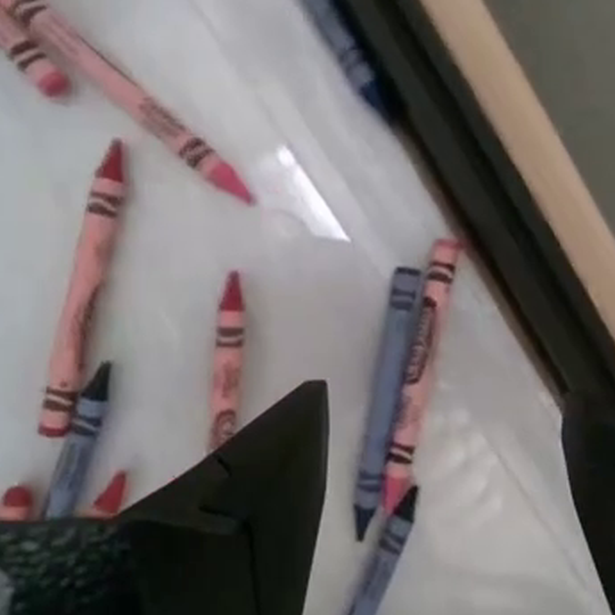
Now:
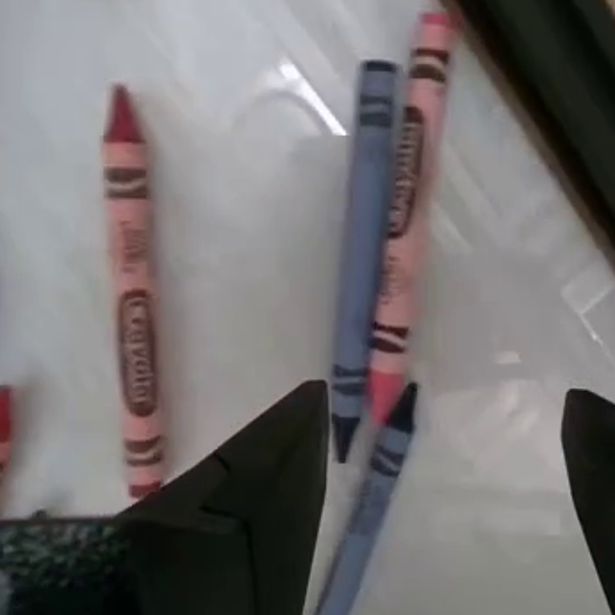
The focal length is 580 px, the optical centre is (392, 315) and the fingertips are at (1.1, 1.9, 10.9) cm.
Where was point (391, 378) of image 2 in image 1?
[400, 482]
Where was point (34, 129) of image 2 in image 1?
[173, 297]
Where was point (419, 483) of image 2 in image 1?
[415, 562]
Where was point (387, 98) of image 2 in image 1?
[411, 292]
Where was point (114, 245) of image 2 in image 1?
[217, 379]
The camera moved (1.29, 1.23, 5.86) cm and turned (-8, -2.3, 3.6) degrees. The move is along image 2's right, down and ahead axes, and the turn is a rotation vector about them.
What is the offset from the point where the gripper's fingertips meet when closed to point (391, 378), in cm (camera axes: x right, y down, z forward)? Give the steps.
Same point in image 1: (400, 482)
Lens distortion: small
With the camera's turn undone = (400, 482) rotated by (8, 2.3, -3.6) degrees = (430, 396)
Shift in x = 430 − 391 = 39 px
Pixels from centre = 430 − 392 = 38 px
Depth = (focal length × move right − pixels from centre × move ahead) ÷ shift = (580 × 1.29 − 38 × 5.86) ÷ 39 = (748.2 − 222.68) ÷ 39 = 525.52 ÷ 39 = 13.5 cm
Right of the camera = (x − centre x) × depth ÷ focal length = (391 − 392) × 13.5 ÷ 580 = 0.0 cm
Down from the camera = (y − centre y) × depth ÷ focal length = (378 − 315) × 13.5 ÷ 580 = 1.5 cm
From the fingertips = (right, down, depth) − fingertips = (0.0, 1.5, 13.5) − (1.1, 1.9, 10.9) = (-1.1, -0.4, 2.6) cm
Would the fingertips close on that exact spot? no
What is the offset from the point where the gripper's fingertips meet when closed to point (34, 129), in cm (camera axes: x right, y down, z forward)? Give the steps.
Same point in image 1: (173, 297)
Lens distortion: small
With the camera's turn undone = (173, 297) rotated by (8, 2.3, -3.6) degrees = (193, 229)
Shift in x = 193 − 34 = 159 px
Pixels from centre = 193 − 392 = -199 px
Depth = (focal length × move right − pixels from centre × move ahead) ÷ shift = (580 × 1.29 − (-199) × 5.86) ÷ 159 = (748.2 − (-1166.14)) ÷ 159 = 1914.34 ÷ 159 = 12.0 cm
Right of the camera = (x − centre x) × depth ÷ focal length = (34 − 392) × 12.0 ÷ 580 = -7.4 cm
Down from the camera = (y − centre y) × depth ÷ focal length = (129 − 315) × 12.0 ÷ 580 = -3.8 cm
From the fingertips = (right, down, depth) − fingertips = (-7.4, -3.8, 12.0) − (1.1, 1.9, 10.9) = (-8.5, -5.7, 1.1) cm
Would the fingertips close on that exact spot? no
